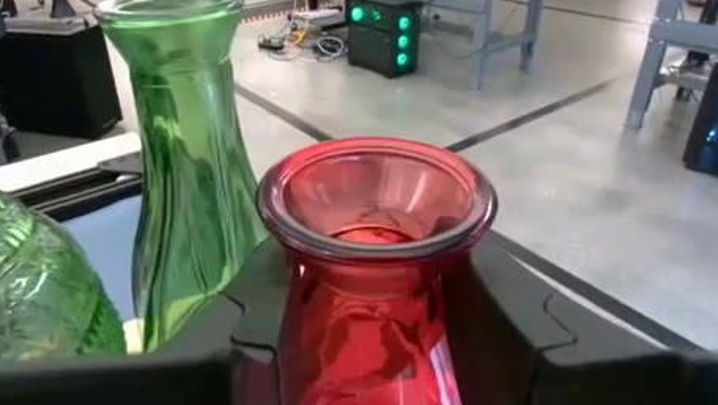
1. Estimate the distance from the camera to pixel (82, 125).
[A] 5.43 m
[B] 2.57 m
B
2. camera to pixel (573, 259) distance pls
[A] 0.58 m
[B] 1.85 m
[C] 1.04 m
[D] 0.33 m
B
3. How much distance lies between pixel (676, 172) and pixel (573, 259), point to point?
[A] 0.56 m
[B] 0.88 m
B
4. Can you tell me which is farther away, pixel (676, 172) or pixel (580, 35)?
[A] pixel (676, 172)
[B] pixel (580, 35)
B
